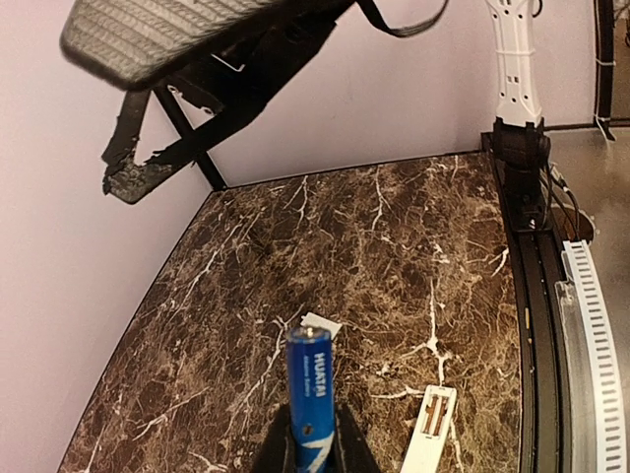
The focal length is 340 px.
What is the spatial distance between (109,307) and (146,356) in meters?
0.162

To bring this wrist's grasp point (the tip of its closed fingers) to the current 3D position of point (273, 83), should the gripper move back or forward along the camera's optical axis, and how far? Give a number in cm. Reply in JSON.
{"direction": "forward", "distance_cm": 4.6}

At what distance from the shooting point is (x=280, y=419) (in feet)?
0.263

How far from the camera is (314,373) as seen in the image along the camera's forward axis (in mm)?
68

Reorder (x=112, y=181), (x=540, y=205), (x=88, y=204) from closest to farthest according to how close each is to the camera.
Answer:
(x=112, y=181) → (x=540, y=205) → (x=88, y=204)

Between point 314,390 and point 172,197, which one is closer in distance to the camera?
point 314,390

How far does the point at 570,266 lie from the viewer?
366 mm

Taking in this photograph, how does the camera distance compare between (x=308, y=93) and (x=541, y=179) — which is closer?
(x=541, y=179)

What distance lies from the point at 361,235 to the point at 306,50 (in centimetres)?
47.6

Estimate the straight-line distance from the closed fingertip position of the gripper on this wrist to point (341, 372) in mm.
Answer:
341

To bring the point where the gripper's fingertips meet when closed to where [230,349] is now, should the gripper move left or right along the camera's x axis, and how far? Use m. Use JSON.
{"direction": "left", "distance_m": 0.121}

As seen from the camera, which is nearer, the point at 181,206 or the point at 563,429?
the point at 563,429

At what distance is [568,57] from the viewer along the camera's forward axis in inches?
18.96

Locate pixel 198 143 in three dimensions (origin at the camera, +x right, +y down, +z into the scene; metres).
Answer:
(-0.046, -0.040, 0.135)

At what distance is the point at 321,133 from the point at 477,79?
1.275ft

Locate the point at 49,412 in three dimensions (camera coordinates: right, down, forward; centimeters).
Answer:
(-49.4, 33.4, 45.6)

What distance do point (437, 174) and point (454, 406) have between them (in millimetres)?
435

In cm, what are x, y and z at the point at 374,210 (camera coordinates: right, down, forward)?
(12.4, -5.0, 61.0)

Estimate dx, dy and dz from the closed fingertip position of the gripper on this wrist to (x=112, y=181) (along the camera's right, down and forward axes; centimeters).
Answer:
(-7.9, -7.6, 2.5)

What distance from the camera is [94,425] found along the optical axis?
0.469 meters

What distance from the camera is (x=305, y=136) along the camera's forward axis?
81.3cm

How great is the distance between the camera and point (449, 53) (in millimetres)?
566

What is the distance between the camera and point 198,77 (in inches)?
5.35

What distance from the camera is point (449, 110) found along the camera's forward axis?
2.147 feet

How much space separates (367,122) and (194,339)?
58.3 cm

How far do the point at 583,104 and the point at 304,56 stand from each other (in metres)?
0.774

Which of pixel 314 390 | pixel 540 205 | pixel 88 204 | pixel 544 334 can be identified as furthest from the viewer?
pixel 88 204
